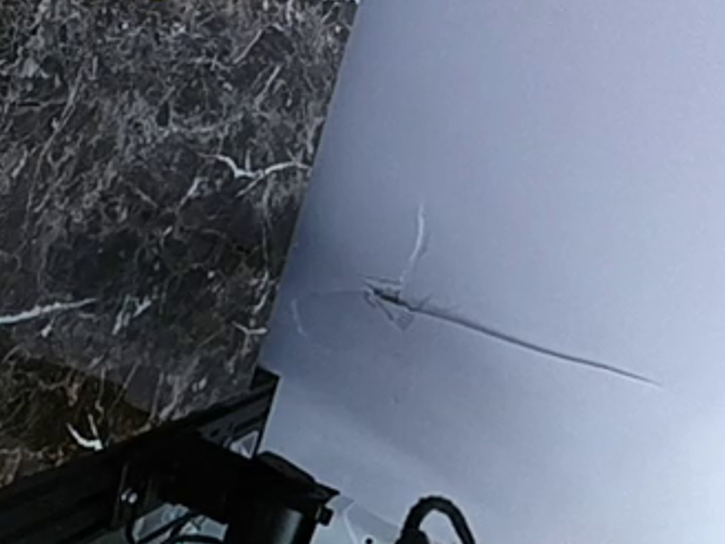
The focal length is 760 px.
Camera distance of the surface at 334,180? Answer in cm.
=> 81.3cm
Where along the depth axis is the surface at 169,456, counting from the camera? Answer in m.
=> 0.601m
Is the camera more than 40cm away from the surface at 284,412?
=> Yes
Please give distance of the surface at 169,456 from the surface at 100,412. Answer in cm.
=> 11.7cm
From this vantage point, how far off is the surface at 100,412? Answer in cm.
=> 50.0cm
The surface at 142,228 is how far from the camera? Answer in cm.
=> 48.1cm
